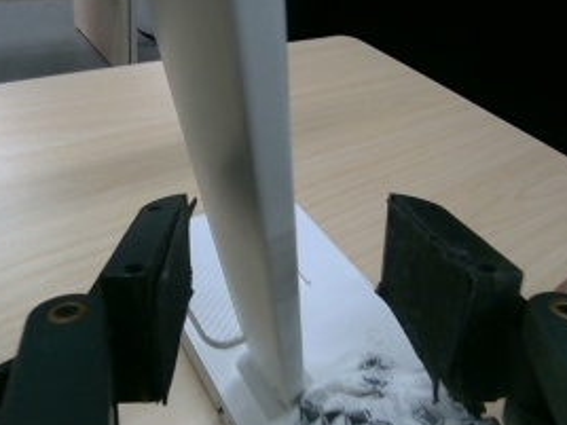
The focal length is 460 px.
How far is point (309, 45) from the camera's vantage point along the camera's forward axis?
0.615m

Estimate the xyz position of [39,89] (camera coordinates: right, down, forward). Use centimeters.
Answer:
(-23.4, -11.7, 41.6)

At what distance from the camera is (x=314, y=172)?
39.8 centimetres

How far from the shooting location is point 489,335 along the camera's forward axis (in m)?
0.077

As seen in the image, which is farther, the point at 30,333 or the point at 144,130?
the point at 144,130

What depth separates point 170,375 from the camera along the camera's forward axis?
8.1cm

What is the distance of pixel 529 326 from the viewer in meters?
0.069

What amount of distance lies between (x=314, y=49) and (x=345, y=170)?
0.886 feet

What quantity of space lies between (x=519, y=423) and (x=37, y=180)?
0.337 m

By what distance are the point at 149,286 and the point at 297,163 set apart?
339mm

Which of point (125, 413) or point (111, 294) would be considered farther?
point (125, 413)

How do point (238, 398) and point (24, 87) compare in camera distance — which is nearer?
point (238, 398)

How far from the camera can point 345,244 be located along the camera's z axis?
0.337m

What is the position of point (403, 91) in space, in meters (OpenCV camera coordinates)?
(0.142, -0.145, 0.556)

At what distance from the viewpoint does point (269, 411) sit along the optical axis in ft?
0.703

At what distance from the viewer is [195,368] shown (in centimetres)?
24.2

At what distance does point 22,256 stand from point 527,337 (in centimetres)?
28.3

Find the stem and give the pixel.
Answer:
(248, 155)
